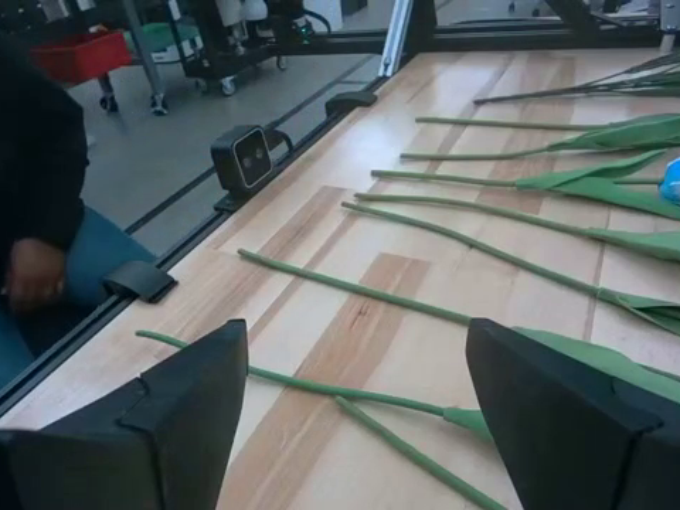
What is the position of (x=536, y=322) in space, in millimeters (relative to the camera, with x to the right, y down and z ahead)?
(106, 37, 255)

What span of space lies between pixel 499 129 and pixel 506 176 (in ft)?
0.308

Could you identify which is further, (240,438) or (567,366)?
(240,438)

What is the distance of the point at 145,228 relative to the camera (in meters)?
1.742

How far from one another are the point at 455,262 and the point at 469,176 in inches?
4.55

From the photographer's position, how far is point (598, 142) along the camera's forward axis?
385 mm

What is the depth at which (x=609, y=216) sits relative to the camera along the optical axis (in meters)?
0.321

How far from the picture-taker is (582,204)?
0.335 meters

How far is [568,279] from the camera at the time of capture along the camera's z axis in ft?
0.901

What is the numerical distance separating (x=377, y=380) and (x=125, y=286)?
193 mm

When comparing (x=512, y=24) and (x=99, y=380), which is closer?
(x=99, y=380)

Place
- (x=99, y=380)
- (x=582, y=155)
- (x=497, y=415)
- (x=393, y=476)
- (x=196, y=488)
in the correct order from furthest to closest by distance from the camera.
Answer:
(x=582, y=155)
(x=99, y=380)
(x=393, y=476)
(x=497, y=415)
(x=196, y=488)

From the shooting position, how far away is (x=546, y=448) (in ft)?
0.255

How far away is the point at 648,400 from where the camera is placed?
0.226 feet

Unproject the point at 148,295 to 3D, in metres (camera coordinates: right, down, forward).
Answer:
(-0.133, 0.028, 0.309)

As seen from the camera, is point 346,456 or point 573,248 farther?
point 573,248

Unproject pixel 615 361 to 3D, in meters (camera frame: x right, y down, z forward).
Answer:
(0.127, 0.049, 0.218)

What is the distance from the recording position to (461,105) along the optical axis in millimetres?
513

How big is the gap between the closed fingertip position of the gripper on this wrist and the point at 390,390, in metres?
0.134

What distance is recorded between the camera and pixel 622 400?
0.225 feet

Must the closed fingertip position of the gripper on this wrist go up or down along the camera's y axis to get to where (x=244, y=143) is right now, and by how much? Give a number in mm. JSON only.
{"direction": "up", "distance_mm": 105}

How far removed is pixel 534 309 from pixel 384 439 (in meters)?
0.116

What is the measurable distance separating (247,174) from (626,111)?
0.361 meters

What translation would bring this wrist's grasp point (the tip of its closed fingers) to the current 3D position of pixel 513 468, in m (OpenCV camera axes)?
(0.028, 0.021, -0.021)

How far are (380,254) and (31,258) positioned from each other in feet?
1.445

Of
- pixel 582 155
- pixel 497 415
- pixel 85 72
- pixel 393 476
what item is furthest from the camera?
pixel 85 72

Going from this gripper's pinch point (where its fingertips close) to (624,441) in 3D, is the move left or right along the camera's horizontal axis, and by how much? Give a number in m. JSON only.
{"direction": "right", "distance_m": 0.033}
